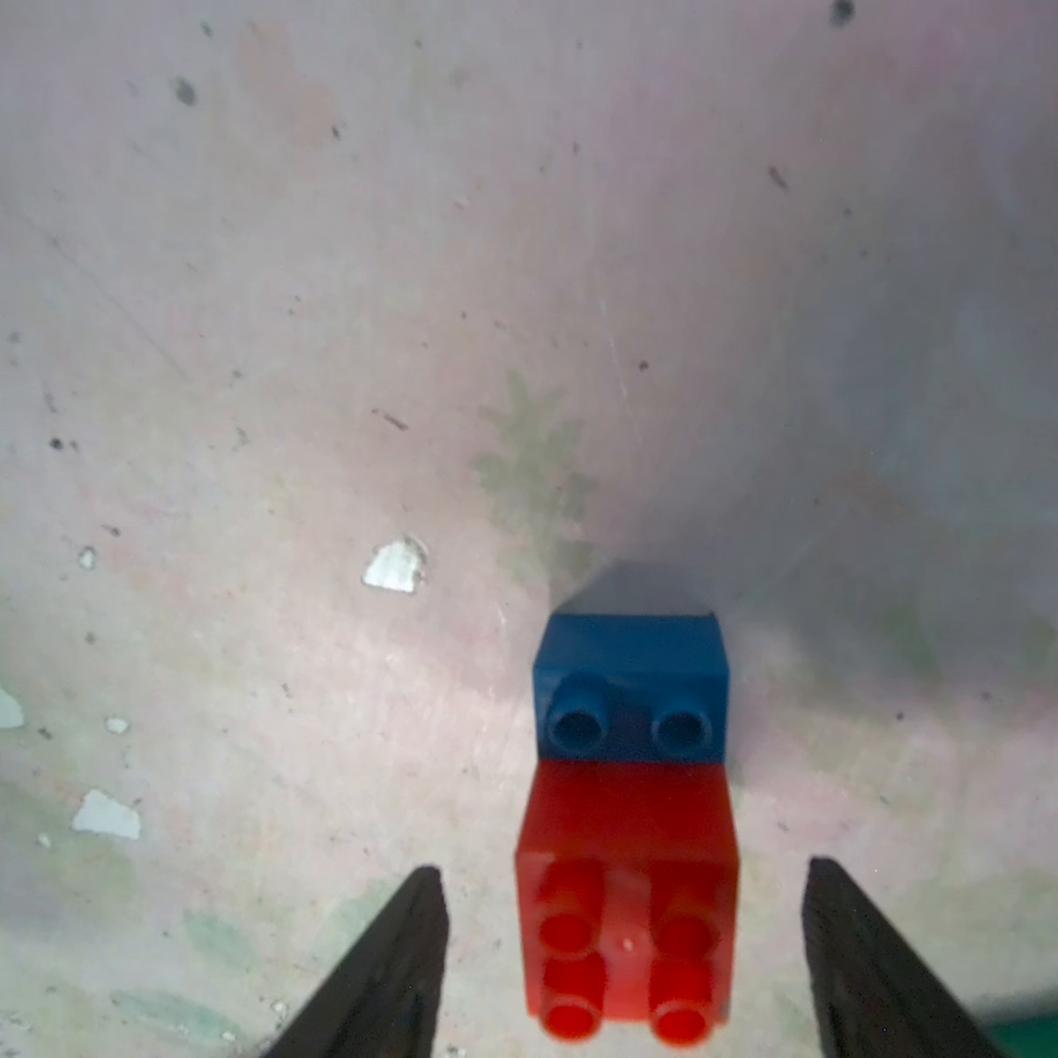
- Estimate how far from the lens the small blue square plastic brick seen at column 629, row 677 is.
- Somewhere near 94 millimetres.
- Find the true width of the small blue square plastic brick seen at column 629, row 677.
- I'd say 31 millimetres.
